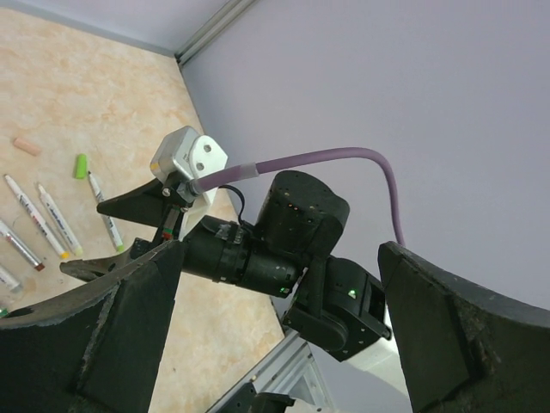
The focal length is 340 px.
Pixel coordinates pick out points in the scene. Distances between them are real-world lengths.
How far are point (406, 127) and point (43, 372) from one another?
643 mm

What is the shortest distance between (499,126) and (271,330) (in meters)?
0.581

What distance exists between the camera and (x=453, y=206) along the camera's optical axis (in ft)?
1.953

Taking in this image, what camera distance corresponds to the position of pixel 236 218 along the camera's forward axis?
770mm

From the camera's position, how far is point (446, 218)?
0.604 meters

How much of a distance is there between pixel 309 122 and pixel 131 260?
54.0 cm

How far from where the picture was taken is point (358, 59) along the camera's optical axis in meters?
0.640

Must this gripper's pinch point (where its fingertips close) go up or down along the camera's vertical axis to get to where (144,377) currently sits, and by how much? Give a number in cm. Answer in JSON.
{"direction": "down", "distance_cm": 3.7}

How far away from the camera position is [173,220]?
0.265 m

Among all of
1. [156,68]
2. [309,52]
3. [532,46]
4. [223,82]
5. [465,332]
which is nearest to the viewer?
[465,332]

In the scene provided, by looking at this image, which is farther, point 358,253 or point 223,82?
point 223,82

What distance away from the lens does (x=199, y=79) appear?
84.1 centimetres

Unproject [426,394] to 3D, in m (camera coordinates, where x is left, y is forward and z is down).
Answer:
(-0.045, 0.101, 0.057)

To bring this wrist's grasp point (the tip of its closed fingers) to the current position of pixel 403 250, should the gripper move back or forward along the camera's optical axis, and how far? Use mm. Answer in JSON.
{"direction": "back", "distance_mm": 21}

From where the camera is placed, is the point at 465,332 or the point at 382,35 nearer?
the point at 465,332

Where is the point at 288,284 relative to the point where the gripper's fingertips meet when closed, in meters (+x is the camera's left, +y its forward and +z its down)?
(-0.007, 0.156, 0.051)

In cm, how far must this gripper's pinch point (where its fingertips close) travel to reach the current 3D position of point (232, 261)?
15.4

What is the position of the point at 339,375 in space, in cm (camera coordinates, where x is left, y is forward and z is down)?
(-13.7, 76.8, 38.7)

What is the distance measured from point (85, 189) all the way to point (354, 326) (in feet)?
1.460

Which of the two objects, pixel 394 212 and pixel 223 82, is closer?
pixel 394 212

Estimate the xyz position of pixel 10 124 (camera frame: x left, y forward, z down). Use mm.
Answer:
(371, 459, -114)

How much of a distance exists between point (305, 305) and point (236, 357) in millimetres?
407

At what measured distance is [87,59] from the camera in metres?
0.599

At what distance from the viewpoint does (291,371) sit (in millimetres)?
724

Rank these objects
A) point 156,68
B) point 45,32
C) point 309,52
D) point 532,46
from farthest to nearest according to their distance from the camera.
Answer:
point 156,68 > point 309,52 > point 45,32 > point 532,46

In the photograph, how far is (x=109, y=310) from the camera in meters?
0.088

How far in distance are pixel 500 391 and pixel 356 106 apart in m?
0.641
